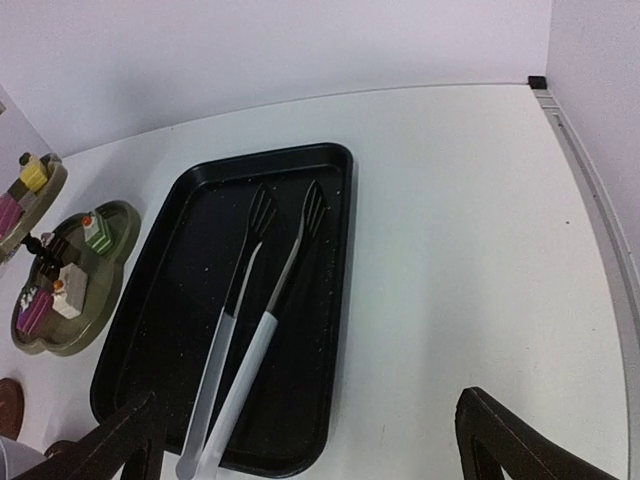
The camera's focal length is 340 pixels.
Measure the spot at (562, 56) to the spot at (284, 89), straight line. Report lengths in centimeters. 44.4cm.
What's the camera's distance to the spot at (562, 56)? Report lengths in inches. 13.6in.
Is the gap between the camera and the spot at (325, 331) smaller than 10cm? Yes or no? No.
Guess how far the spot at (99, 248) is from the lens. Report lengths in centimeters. 41.6cm.
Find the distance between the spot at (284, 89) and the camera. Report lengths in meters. 0.545m.
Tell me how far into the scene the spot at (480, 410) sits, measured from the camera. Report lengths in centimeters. 7.8cm.
